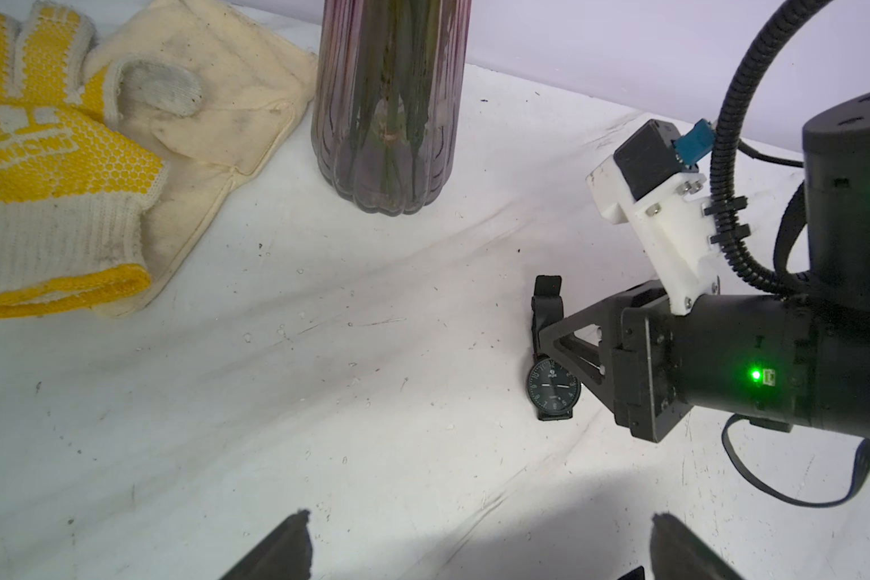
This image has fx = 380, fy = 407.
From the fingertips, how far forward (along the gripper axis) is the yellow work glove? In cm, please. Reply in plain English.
Around 15.5 cm forward.
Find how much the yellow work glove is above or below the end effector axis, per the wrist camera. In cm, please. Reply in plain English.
Around 5.6 cm up, I think.
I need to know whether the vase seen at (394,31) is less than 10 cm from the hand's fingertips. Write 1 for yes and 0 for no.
0
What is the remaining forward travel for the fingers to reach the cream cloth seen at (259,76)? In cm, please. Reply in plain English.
About 28.1 cm, forward only.
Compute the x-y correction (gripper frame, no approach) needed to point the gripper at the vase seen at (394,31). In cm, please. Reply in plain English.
It's 4.6 cm left and 12.3 cm up in the gripper's frame.
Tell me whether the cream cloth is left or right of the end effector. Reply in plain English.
Left, as far as I can tell.
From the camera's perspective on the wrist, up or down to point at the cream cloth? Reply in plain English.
Up.
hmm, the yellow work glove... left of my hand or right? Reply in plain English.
Should be left.
